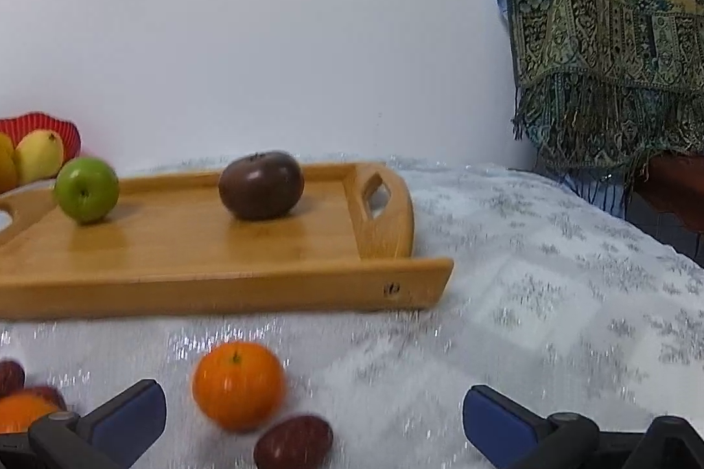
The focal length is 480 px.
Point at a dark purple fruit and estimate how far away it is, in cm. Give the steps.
Position in the image: (260, 185)
Endpoints: (218, 192), (304, 181)
Size in pixels = √((304 - 218)² + (192 - 181)²) = 87 px
Physical size ≈ 6.7 cm
Depth = focal length × physical size / size in pixels = 480 × 6.7 / 87 = 37.0 cm
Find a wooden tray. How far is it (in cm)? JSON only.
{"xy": [166, 271], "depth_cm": 24.5}
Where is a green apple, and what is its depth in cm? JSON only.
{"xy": [87, 188], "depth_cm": 37.2}
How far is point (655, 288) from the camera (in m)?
0.27
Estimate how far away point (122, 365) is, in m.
0.22
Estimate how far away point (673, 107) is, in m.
0.61
